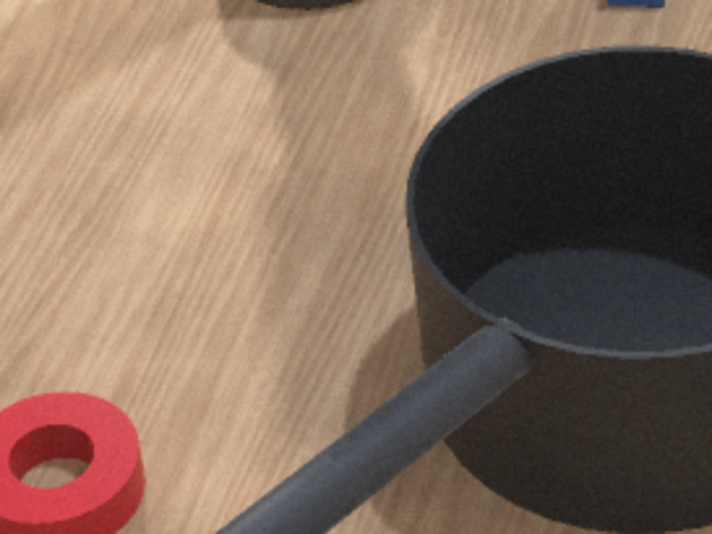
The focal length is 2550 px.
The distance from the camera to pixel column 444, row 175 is 97.5 centimeters.
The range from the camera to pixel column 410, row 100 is 112.1 centimeters.
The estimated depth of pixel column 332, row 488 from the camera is 81.2 centimeters.
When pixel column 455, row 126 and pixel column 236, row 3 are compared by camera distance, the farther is pixel column 236, row 3.
